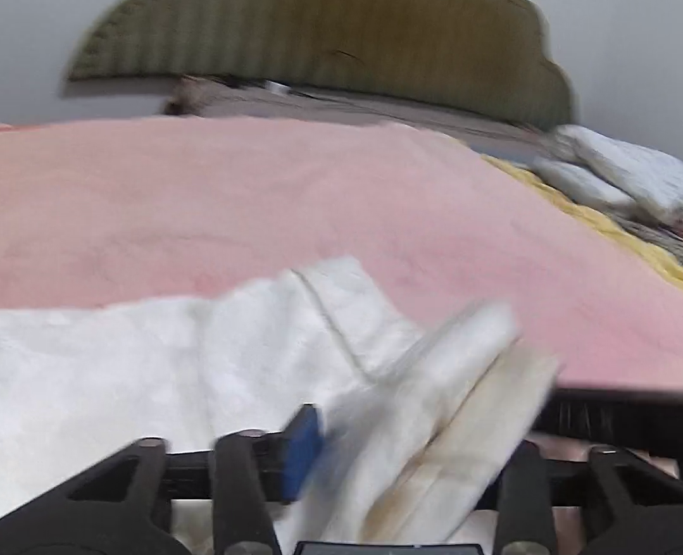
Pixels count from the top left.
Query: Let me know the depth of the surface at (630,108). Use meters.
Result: 1.858 m
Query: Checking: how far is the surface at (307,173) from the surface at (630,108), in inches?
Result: 79.8 in
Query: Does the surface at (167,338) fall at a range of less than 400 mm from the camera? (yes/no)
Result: yes
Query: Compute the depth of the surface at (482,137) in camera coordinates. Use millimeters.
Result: 1438 mm
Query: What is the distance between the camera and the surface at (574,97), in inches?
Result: 78.2 in
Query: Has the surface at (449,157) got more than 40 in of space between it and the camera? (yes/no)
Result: no
